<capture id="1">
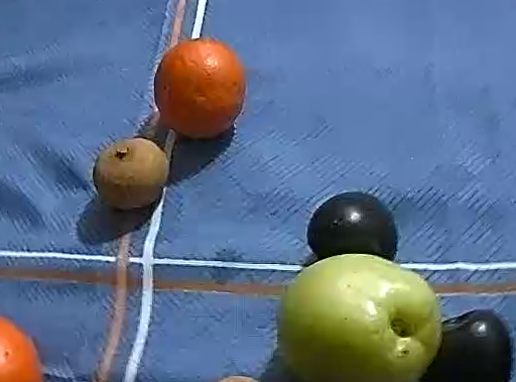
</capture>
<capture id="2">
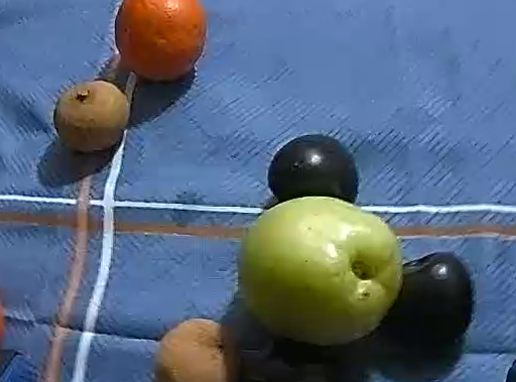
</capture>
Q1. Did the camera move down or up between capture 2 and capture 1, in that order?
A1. up

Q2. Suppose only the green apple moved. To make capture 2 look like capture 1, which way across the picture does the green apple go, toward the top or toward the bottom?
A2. toward the bottom

